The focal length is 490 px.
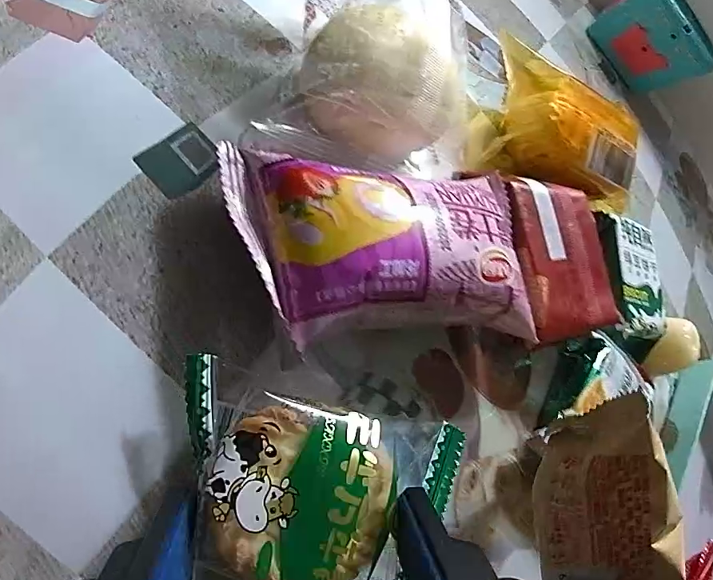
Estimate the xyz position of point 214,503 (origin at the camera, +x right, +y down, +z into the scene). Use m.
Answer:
(-0.032, 0.049, 0.102)

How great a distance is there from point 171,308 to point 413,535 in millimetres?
91

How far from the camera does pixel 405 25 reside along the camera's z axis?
151 millimetres

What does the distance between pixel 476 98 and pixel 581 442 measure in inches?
6.58

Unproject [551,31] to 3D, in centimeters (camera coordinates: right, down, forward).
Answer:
(14.1, -18.6, 29.5)

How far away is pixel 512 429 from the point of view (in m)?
0.191

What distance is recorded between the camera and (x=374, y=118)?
0.517 ft

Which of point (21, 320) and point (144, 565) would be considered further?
point (21, 320)

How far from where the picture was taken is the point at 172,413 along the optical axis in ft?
0.420

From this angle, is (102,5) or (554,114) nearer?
(102,5)

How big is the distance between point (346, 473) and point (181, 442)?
5.1 centimetres

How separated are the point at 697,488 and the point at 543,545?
24.9 centimetres

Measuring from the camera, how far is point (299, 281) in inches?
4.90

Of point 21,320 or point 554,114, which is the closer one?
point 21,320

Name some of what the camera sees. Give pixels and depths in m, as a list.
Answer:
- purple packet [375,249]: 0.128 m
- checked tablecloth [29,337]: 0.112 m
- green-edged cow biscuit packet [295,505]: 0.105 m

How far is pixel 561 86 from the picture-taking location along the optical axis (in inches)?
7.63

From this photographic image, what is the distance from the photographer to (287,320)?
12.3 centimetres

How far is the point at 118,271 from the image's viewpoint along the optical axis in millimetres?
129
